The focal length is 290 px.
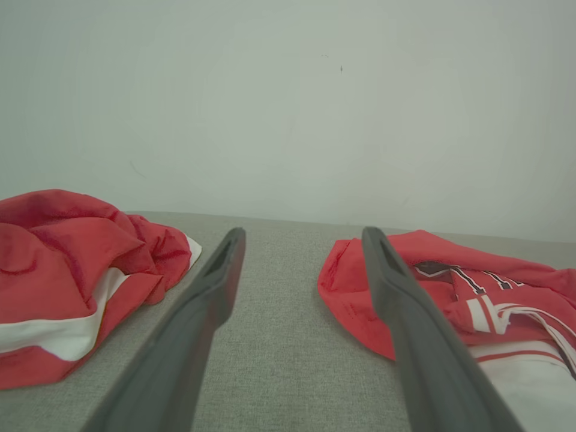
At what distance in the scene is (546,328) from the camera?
22.6 centimetres

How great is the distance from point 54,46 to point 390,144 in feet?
2.180

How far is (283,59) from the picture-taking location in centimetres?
54.7

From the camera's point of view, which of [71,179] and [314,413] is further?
[71,179]

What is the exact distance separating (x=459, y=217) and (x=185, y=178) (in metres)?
0.625

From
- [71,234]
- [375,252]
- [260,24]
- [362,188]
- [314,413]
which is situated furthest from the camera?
[362,188]

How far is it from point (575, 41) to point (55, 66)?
0.994 m

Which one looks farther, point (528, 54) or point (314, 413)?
point (528, 54)

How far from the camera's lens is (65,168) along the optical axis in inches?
24.66

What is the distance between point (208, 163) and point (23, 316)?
462 millimetres

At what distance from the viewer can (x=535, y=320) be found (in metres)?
0.236

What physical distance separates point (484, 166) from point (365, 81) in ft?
1.055

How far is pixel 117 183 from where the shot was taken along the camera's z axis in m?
0.638

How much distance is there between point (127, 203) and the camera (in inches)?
25.76

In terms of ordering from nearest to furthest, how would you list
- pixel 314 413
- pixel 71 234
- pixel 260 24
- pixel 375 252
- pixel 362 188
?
pixel 375 252 → pixel 314 413 → pixel 71 234 → pixel 260 24 → pixel 362 188

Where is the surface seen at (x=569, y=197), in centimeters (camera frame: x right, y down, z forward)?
(65.9, -4.6, 63.2)

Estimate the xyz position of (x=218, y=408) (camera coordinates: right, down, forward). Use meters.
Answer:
(-0.049, 0.135, 0.198)

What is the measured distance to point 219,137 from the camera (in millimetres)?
599

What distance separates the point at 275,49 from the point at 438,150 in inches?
15.15

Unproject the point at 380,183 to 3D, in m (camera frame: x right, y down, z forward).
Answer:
(0.201, -0.071, 0.629)

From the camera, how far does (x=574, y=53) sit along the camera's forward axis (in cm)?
52.7

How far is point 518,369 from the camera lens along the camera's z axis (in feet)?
0.660
